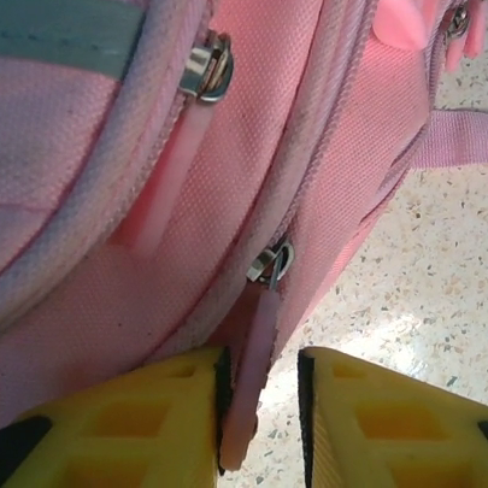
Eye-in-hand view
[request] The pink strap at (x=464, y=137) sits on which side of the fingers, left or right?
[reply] Right, I think.
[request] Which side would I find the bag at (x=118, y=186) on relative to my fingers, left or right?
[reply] That's left.
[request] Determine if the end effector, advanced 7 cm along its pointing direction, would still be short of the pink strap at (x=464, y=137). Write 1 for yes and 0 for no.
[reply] 1
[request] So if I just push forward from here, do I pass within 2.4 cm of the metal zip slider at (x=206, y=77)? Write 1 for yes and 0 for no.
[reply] 0
